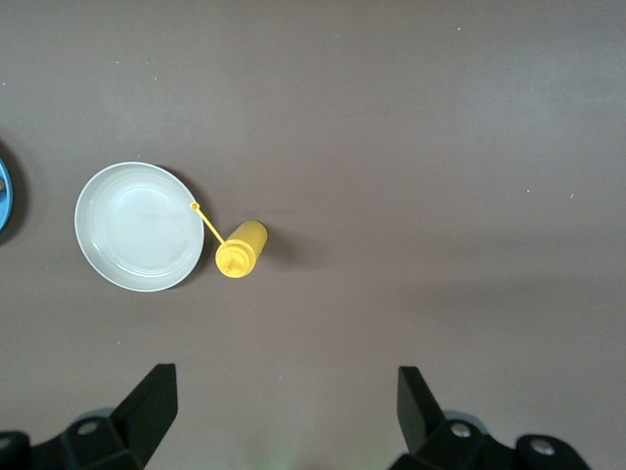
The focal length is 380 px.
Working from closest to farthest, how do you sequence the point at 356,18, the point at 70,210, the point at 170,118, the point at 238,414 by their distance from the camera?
the point at 356,18 < the point at 170,118 < the point at 70,210 < the point at 238,414

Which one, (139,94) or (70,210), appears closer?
(139,94)

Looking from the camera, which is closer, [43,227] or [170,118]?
[170,118]

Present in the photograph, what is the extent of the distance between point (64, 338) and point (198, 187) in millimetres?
358

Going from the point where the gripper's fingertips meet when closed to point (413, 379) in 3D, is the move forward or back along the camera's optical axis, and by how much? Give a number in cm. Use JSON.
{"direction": "back", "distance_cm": 3.1}

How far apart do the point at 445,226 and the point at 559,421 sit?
1.309 feet

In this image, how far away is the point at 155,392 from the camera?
12.9 centimetres

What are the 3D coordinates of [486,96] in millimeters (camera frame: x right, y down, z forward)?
(243, -198, 533)

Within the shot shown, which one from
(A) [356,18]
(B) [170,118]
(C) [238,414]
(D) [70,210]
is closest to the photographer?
(A) [356,18]

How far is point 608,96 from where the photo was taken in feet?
1.728

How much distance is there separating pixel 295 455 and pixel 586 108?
2.372 ft

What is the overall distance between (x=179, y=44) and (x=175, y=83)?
53 millimetres

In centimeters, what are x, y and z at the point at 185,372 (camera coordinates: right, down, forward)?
(-22.2, 23.2, 64.4)

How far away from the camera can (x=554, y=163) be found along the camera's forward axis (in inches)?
21.57

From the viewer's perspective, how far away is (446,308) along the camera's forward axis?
1.971 feet

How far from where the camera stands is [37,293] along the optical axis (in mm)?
624

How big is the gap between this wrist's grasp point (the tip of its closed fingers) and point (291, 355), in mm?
486

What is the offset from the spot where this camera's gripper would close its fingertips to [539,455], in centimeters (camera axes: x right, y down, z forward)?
(6.6, -0.6, -7.2)

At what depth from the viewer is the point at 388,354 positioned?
2.039 feet

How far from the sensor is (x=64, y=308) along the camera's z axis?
2.060 ft

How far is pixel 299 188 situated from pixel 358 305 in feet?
0.677

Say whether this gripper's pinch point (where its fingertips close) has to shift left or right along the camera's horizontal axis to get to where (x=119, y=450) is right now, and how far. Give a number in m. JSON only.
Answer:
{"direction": "left", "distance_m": 0.039}

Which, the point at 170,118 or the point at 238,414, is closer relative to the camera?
the point at 170,118

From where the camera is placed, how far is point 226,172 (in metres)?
0.568

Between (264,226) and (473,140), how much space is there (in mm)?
334

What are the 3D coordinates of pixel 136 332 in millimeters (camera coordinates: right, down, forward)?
(-300, 161, 631)

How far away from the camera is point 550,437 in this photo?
99 mm
